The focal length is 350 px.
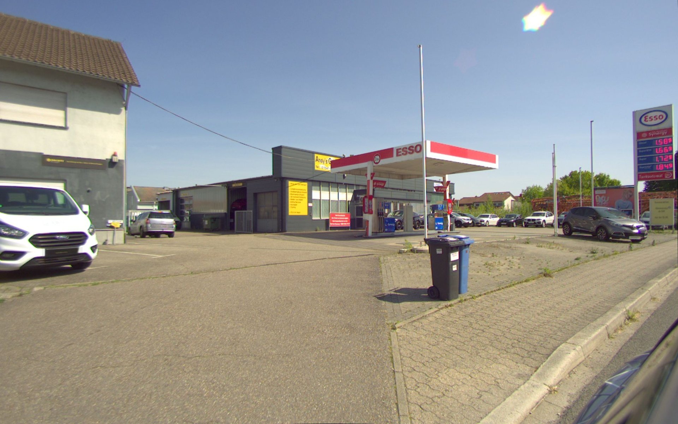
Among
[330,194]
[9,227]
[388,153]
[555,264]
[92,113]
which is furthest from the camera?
[330,194]

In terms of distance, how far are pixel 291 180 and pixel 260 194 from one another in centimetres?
395

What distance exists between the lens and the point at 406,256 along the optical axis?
10.2 m

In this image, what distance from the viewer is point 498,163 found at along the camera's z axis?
21694 mm

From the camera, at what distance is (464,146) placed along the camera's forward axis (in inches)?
759

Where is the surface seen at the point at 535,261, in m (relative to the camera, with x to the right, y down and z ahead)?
(5.16, 1.33, 9.00)

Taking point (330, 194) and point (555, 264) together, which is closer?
point (555, 264)

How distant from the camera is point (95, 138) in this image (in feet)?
46.3

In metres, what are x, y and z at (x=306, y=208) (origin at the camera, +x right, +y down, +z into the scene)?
(-2.17, 0.03, 26.94)

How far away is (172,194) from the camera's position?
39.4 meters

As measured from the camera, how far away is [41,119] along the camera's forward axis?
13145mm

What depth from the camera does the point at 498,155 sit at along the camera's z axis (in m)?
21.7

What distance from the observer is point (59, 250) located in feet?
23.9

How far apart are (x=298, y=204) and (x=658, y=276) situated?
2140 centimetres

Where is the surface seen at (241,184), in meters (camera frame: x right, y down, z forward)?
(-8.02, -1.98, 30.16)

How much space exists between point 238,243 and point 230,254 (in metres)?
4.27

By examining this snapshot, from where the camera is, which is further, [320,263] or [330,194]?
[330,194]

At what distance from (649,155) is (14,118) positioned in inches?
1220

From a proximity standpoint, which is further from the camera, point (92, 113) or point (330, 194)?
point (330, 194)

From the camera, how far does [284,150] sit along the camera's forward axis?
2542cm

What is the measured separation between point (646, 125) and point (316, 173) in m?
21.1

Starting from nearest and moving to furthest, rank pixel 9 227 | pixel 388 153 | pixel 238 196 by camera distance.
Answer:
1. pixel 9 227
2. pixel 388 153
3. pixel 238 196

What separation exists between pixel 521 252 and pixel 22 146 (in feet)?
57.5
